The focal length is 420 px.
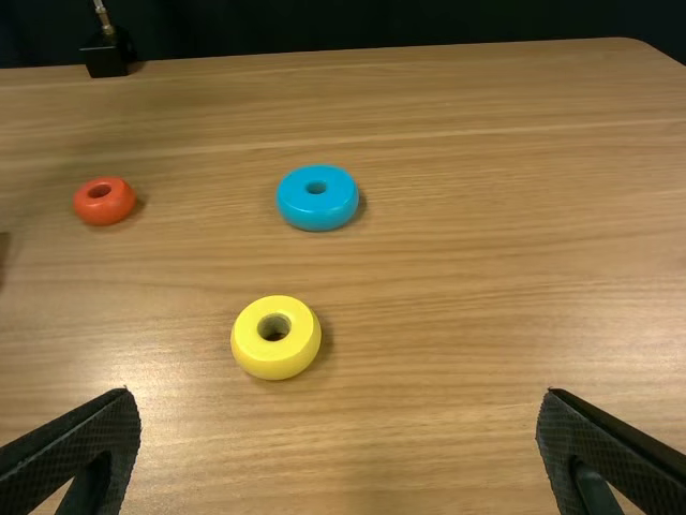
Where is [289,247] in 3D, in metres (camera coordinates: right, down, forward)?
(-0.033, -0.009, 0.297)

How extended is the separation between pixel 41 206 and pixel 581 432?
39.5cm

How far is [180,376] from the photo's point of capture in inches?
9.00

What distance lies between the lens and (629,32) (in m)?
0.619

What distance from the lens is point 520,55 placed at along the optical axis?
1.757ft

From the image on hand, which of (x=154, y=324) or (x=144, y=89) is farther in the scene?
(x=144, y=89)

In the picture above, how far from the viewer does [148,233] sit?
0.311 m

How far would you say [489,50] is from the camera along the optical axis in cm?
54.7

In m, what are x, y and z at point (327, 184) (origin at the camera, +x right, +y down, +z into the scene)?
(-0.007, -0.057, 0.314)

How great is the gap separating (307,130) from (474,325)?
25.9 centimetres

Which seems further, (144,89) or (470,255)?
(144,89)

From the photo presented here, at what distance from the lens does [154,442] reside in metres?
0.203

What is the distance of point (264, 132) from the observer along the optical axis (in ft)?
1.345

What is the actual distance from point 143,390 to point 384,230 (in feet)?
0.615

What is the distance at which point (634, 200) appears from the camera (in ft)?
1.070

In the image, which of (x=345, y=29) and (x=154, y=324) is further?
(x=345, y=29)

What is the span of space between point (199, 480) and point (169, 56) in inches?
24.63

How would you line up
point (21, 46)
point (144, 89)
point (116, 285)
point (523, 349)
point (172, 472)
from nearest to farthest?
point (172, 472) < point (523, 349) < point (116, 285) < point (144, 89) < point (21, 46)

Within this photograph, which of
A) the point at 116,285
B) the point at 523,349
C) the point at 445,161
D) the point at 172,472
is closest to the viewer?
the point at 172,472

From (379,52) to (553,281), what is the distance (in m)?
0.413

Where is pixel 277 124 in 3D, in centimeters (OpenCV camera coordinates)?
(-6.0, -13.6, 42.0)

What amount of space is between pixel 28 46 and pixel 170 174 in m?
0.425

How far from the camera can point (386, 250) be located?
29.2 cm
